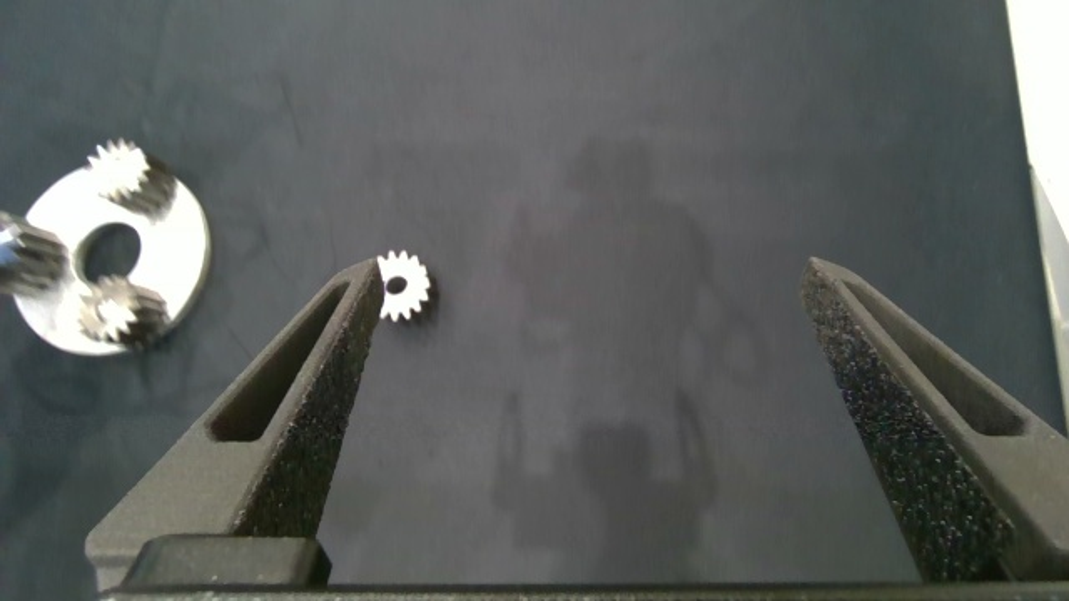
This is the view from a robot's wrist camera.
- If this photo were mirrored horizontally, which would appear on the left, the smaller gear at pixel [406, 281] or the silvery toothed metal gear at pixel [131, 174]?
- the smaller gear
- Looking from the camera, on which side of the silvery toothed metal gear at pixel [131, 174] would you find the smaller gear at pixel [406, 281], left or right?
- right
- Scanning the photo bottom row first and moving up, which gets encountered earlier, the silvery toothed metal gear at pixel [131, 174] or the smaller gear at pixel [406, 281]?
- the smaller gear
